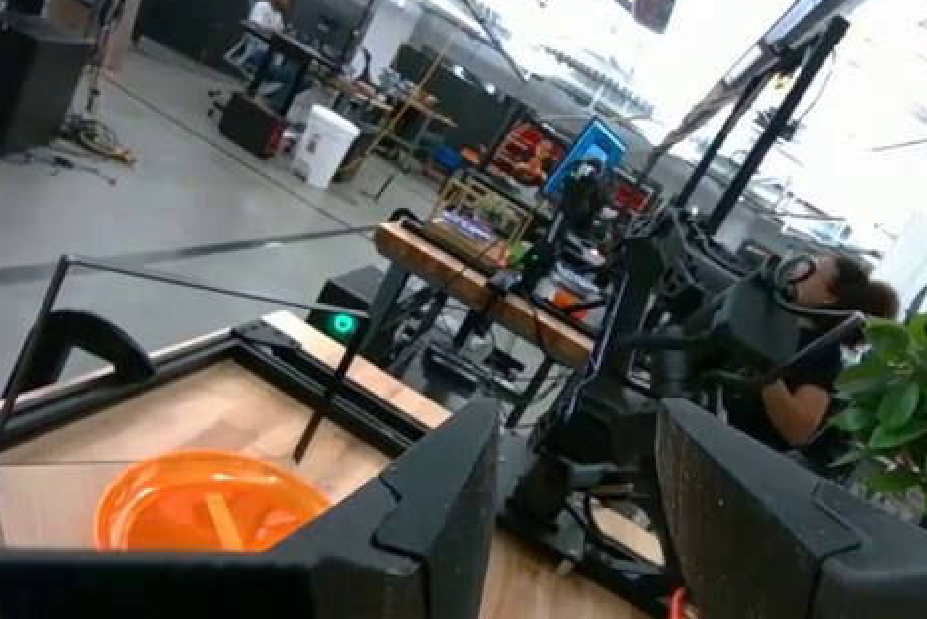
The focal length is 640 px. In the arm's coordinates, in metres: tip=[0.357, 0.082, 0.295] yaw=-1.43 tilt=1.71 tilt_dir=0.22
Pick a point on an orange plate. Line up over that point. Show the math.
Orange plate: at (200, 499)
Where the gripper would land: below the image
Offset right in the image ~ -0.120 m
Offset up in the image ~ 0.281 m
Image right, in the arm's axes = (cos(yaw), sin(yaw)) = (cos(-1.43), sin(-1.43)) = (0.140, -0.990)
Image up, in the arm's axes = (-sin(yaw), cos(yaw)) = (0.990, 0.140)
Move = offset right * image right + offset up * image up = -0.120 * (0.140, -0.990) + 0.281 * (0.990, 0.140) = (0.261, 0.158) m
Target = tip + move = (0.357, 0.082) + (0.261, 0.158) = (0.618, 0.240) m
Length of the move = sqrt(0.261**2 + 0.158**2) = 0.305 m
Lined up before the move (within 0.02 m)? 0.305 >= 0.02, so no
